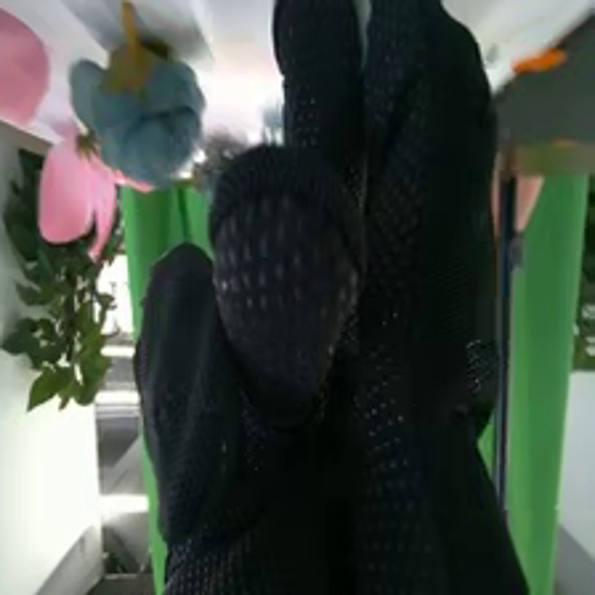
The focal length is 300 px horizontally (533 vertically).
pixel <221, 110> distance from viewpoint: 166 mm
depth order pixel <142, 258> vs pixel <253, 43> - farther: Pixel <142, 258>
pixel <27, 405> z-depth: 1949 mm
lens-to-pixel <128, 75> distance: 101 mm
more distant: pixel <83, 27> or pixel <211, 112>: Pixel <211, 112>
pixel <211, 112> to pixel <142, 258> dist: 1178 mm
